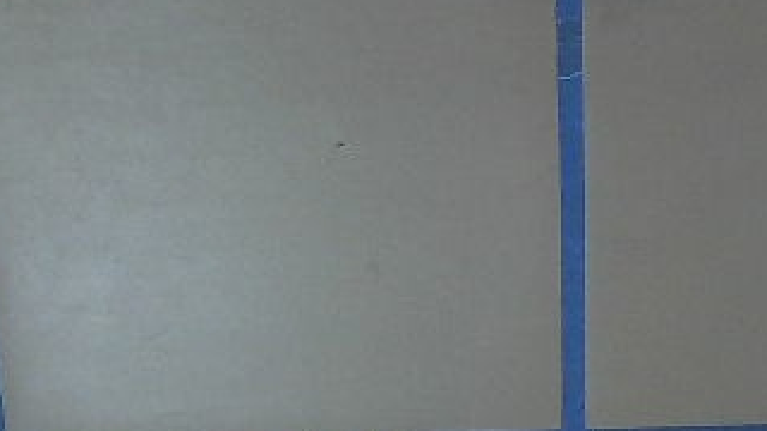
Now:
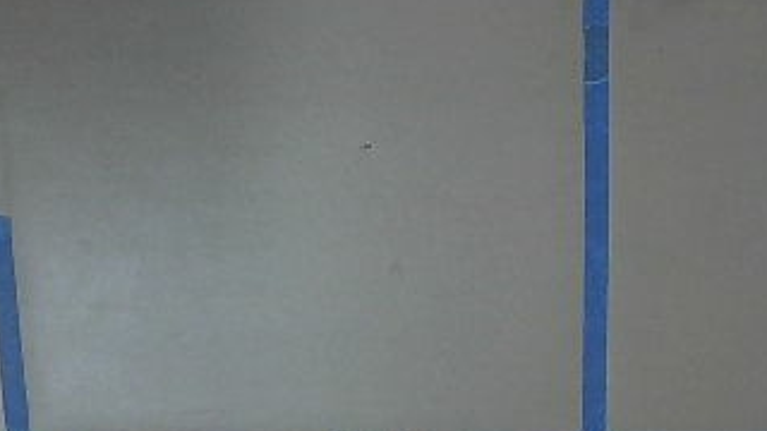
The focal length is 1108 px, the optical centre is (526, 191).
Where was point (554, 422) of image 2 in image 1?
[534, 418]
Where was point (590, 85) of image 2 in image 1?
[564, 79]
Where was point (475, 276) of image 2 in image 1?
[452, 273]
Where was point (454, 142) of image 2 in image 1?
[428, 139]
